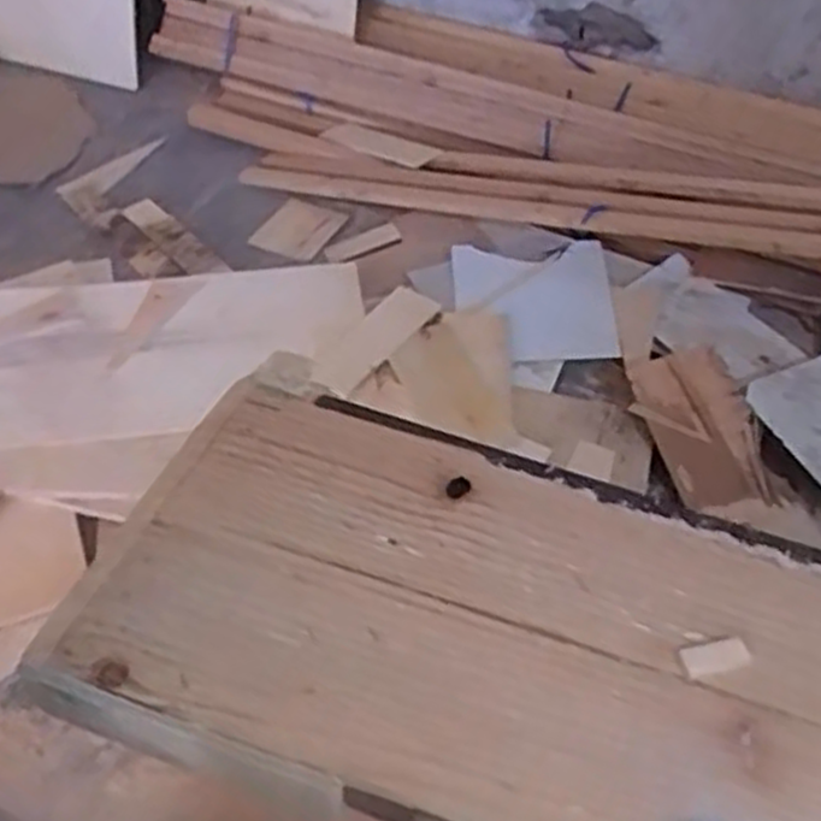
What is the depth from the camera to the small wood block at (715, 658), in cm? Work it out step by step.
Edges: (682, 666), (748, 648)
True size across the line of sight: about 4.0 cm
Apparent size = sqrt((748 - 682)^2 + (666 - 648)^2) = 68 px
Focal length: about 940 px
Distance from the camera = focal length * true size / apparent size = 940 * 4.0 / 68 = 55.3 cm
